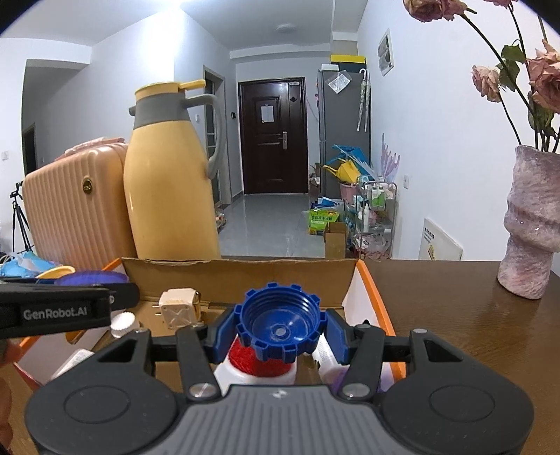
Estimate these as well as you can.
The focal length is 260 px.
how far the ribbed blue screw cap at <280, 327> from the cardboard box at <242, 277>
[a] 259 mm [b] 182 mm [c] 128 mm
[b]

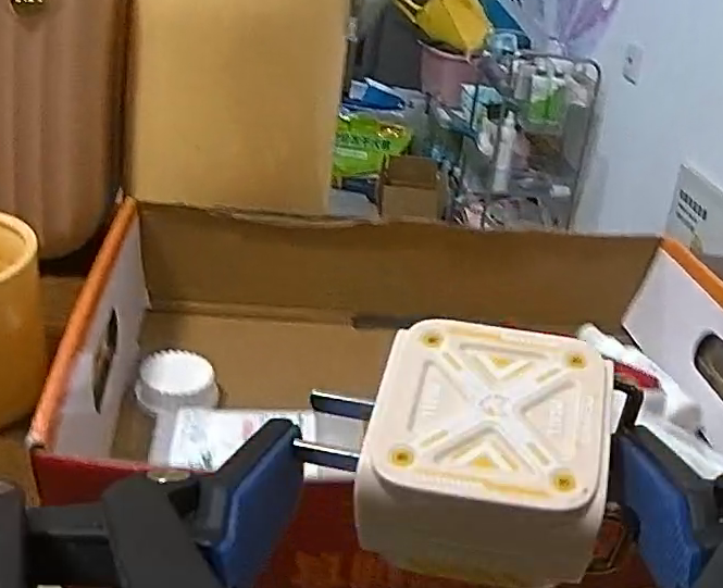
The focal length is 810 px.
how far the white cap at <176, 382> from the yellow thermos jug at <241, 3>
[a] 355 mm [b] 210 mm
[b]

